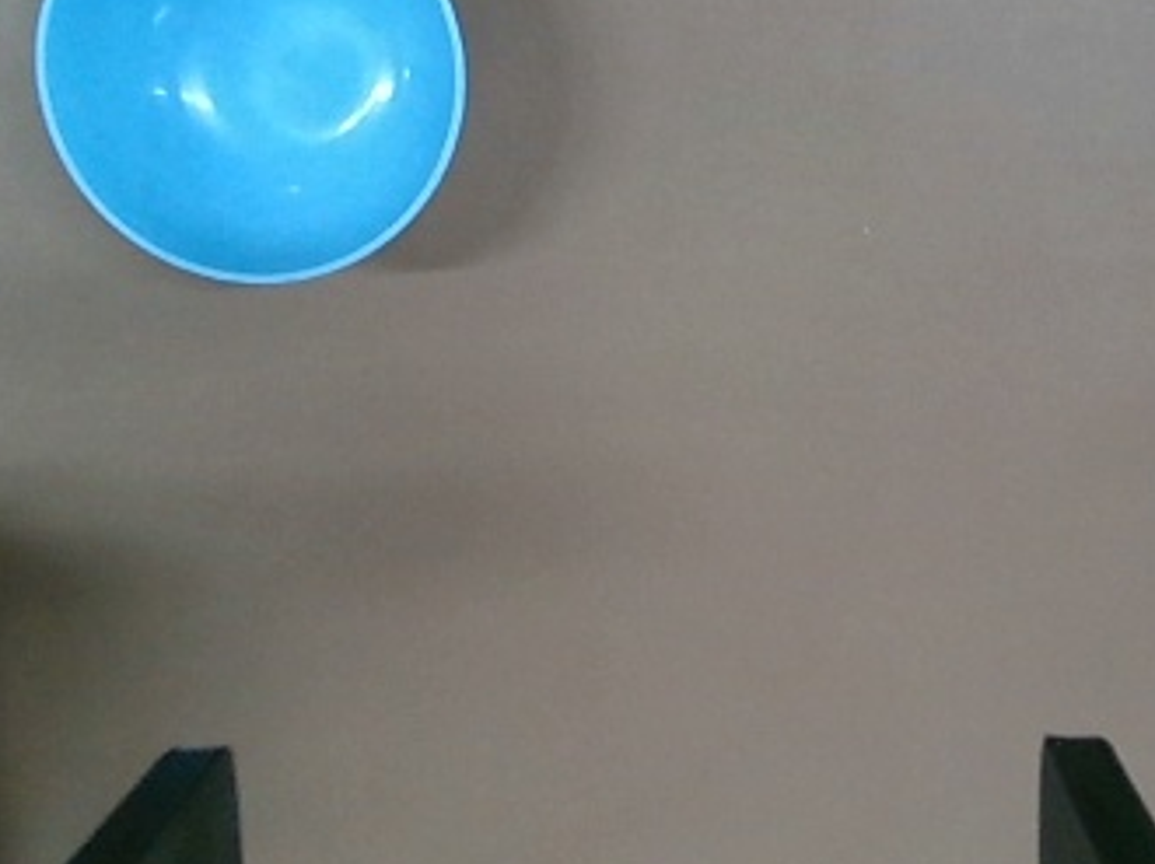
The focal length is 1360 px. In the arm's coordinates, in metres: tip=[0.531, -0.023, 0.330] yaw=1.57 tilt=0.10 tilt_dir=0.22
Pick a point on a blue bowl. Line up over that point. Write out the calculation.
Blue bowl: at (250, 47)
Going straight down, the gripper lands at: (683, 258)
Error right in the picture ≈ -0.148 m
Error up in the picture ≈ 0.080 m
Picture right, in the arm's axes = (cos(yaw), sin(yaw)) = (cos(1.57), sin(1.57)) = (0.001, 1.000)
Picture up, in the arm's axes = (-sin(yaw), cos(yaw)) = (-1.000, 0.001)
Move = error right × picture right + error up × picture up = -0.148 × (0.001, 1.000) + 0.080 × (-1.000, 0.001) = (-0.080, -0.148) m
New position = tip + move = (0.531, -0.023) + (-0.080, -0.148) = (0.451, -0.171) m
Distance to move = √((-0.080)² + (-0.148)²) = 0.168 m
Already lined up (within 0.02 m)? 0.168 ≥ 0.02, so no
